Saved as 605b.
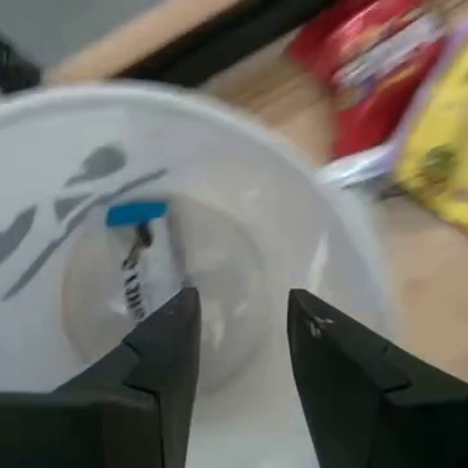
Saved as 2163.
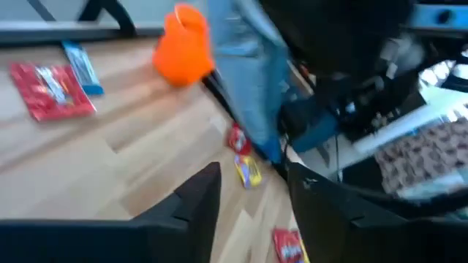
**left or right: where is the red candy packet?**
left

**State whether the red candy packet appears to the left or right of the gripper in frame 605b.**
right

